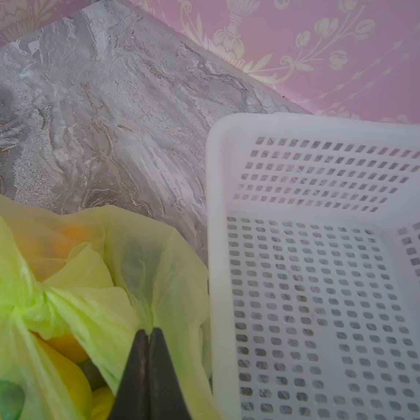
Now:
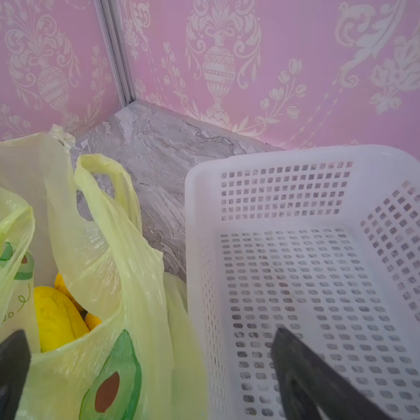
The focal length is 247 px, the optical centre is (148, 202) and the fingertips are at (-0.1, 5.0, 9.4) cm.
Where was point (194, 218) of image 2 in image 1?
[218, 199]
